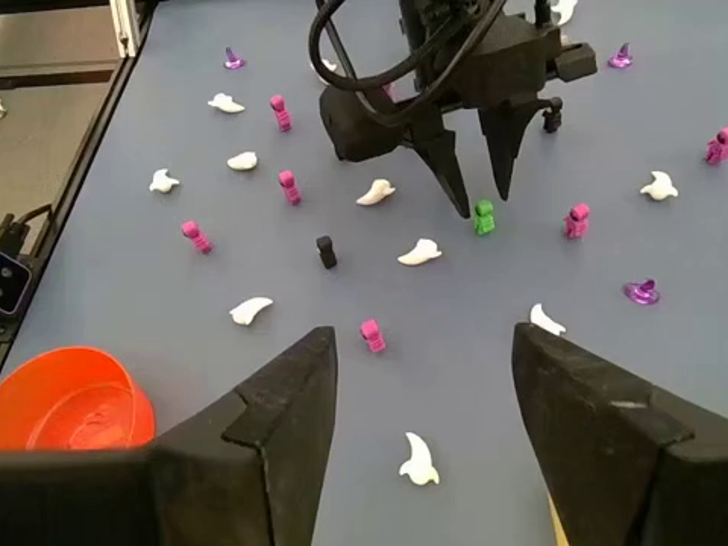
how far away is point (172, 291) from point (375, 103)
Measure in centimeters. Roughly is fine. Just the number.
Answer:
23
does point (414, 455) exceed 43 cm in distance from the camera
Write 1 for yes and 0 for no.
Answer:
0
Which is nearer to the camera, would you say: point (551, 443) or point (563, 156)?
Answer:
point (551, 443)
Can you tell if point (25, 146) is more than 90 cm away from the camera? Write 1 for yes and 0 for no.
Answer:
1
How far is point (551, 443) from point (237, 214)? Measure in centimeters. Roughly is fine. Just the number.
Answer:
40
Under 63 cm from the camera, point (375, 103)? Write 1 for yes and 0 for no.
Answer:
1
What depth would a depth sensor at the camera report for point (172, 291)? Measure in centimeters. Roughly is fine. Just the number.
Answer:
41
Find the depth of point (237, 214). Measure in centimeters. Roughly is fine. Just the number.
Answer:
45
